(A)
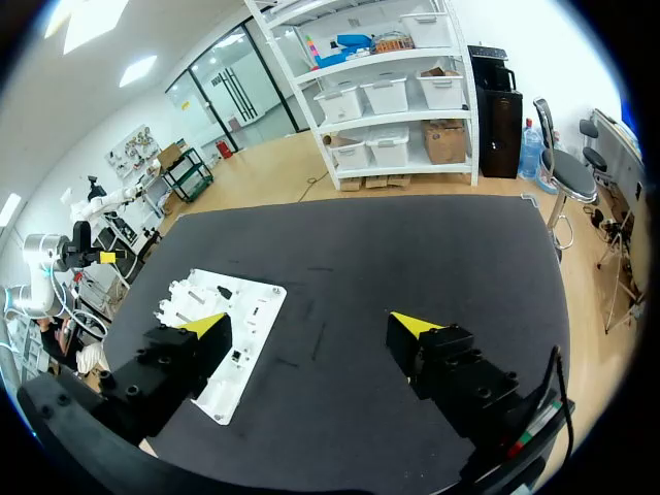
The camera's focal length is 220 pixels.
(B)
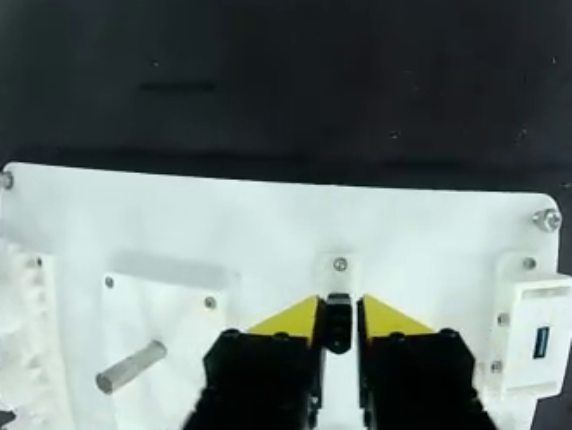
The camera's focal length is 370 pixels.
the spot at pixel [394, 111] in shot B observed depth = 14.4 cm
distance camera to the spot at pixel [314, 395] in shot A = 22.7 cm
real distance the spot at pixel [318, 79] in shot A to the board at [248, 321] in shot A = 180.4 cm
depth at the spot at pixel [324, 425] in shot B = 14.0 cm
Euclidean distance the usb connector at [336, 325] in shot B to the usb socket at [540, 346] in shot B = 7.9 cm
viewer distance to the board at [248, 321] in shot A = 30.9 cm
